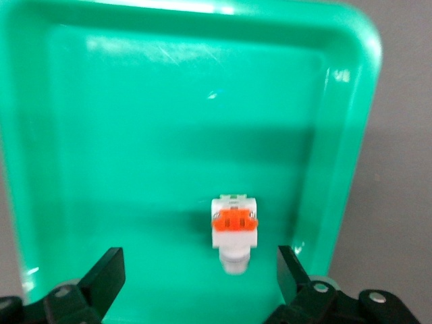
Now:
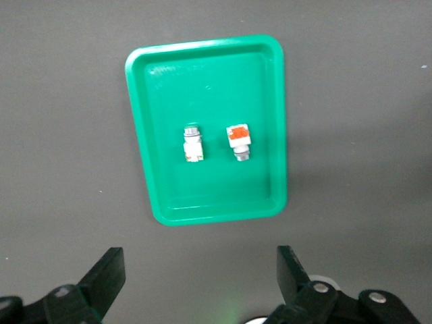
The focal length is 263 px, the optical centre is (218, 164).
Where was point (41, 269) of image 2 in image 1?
out of view
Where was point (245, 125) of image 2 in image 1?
[253, 206]
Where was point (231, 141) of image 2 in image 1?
[217, 234]
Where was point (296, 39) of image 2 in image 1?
[411, 36]
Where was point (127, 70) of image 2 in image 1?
out of view
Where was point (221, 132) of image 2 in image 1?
[201, 202]
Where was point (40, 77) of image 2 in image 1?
out of view
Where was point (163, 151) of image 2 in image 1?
[77, 215]
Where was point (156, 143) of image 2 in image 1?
[64, 198]
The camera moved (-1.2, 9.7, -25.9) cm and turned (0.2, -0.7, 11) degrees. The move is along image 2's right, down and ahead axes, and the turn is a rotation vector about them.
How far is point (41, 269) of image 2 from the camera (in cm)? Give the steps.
Same point in image 1: out of view, so can't triangulate
Estimated depth: about 57.9 cm
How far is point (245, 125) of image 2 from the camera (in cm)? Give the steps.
Same point in image 1: (253, 206)
Lens distortion: small
Without the rotation = (253, 206) rotated by (-0.2, 0.7, -11) degrees = (264, 199)
Disparity in y = 199 - 125 = 74 px
Pixels from centre = 199 - 164 = 35 px
Depth = (focal length * move down - pixels from centre * move ahead) / disparity = (263 * 9.7 - 35 * (-25.9)) / 74 = (2551.1 - (-906.5)) / 74 = 3457.6 / 74 = 46.7 cm
